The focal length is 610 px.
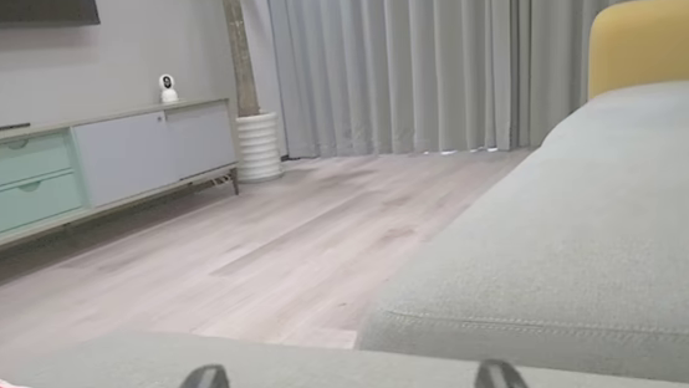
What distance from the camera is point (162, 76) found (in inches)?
134.86

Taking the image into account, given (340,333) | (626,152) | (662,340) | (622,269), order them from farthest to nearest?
(340,333), (626,152), (622,269), (662,340)

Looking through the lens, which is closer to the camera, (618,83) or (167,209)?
(618,83)

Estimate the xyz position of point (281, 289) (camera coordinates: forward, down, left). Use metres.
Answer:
(1.762, 0.273, 0.183)

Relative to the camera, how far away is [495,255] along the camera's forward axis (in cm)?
66.5

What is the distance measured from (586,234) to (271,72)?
12.544 feet

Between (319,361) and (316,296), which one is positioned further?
(316,296)

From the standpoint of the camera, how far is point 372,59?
4.114m

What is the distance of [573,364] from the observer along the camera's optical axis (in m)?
0.521

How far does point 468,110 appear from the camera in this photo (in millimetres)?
3890

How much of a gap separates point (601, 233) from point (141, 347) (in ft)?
1.597

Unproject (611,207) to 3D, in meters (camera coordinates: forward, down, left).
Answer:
(0.770, 0.017, -0.329)

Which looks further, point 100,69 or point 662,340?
point 100,69

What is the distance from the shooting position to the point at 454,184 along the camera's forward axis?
2.939 meters

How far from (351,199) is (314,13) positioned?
1.783 meters

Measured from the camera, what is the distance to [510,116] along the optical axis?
3777mm

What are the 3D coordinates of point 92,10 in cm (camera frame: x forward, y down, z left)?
(295.9, -79.8, 112.3)

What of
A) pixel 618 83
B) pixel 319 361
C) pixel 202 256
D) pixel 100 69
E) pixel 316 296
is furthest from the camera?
pixel 100 69

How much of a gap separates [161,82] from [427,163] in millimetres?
1502

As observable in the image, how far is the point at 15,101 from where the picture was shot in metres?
2.672

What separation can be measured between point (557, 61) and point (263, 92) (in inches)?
70.83

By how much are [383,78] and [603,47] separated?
1593 millimetres

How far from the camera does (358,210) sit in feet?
8.684
